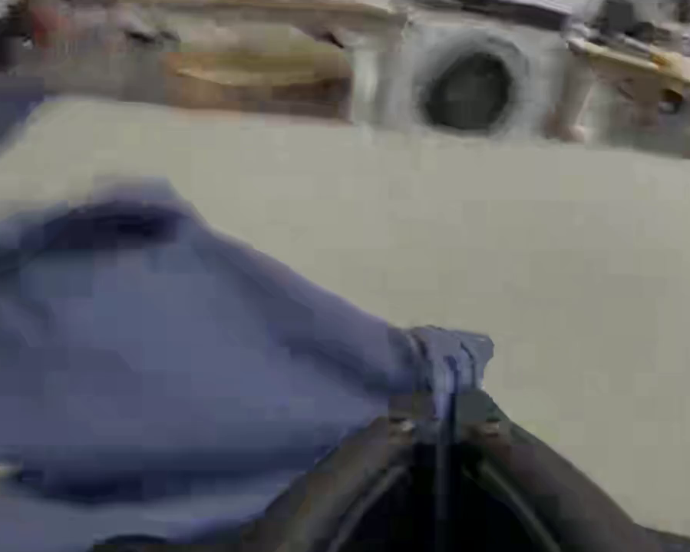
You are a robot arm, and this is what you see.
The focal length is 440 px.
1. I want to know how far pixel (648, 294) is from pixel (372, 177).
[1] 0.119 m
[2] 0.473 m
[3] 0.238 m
2
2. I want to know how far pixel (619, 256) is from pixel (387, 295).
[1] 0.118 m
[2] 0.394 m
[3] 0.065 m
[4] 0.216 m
2
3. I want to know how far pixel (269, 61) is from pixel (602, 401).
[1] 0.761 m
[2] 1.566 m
2
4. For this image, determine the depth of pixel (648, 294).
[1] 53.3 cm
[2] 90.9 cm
1
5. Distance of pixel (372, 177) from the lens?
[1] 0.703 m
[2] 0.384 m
1
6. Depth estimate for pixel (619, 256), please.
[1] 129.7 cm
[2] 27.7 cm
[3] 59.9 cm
3
